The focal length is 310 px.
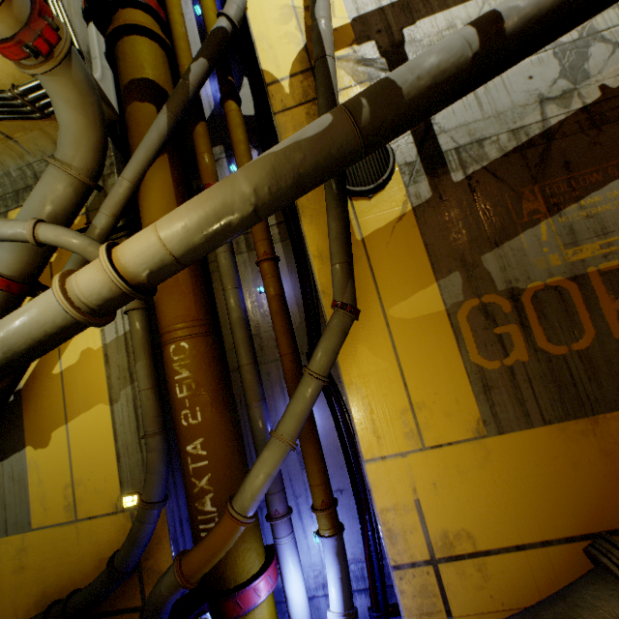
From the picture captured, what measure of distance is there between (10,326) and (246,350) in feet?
7.44

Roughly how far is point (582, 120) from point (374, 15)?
115 inches

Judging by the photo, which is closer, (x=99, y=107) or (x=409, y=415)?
(x=409, y=415)

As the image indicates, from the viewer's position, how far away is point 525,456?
3.14 meters

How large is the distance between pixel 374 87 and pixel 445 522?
4221 millimetres

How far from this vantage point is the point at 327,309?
369 centimetres

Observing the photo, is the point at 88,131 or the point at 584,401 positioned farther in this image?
the point at 88,131

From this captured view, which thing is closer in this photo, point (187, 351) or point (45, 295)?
point (45, 295)

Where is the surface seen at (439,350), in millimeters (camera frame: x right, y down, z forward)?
(1437, 454, 3418)

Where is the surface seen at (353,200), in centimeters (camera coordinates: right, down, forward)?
(54, -134, 382)

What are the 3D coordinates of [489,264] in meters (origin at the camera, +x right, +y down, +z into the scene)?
(2.01, -0.50, 3.46)

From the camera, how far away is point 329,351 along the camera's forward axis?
127 inches

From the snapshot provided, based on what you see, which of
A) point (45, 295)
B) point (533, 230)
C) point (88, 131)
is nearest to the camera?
point (45, 295)

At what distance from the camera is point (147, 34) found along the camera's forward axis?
4527 mm

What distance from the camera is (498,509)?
3119 millimetres

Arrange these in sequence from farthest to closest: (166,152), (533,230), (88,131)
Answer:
(166,152), (88,131), (533,230)

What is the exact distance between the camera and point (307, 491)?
3.87 meters

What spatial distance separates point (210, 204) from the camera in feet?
9.04

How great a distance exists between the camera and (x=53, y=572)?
3805mm

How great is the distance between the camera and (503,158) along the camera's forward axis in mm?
3592

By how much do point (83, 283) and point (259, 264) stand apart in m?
1.87

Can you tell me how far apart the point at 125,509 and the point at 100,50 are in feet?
20.8

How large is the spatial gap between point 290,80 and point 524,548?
6.06m
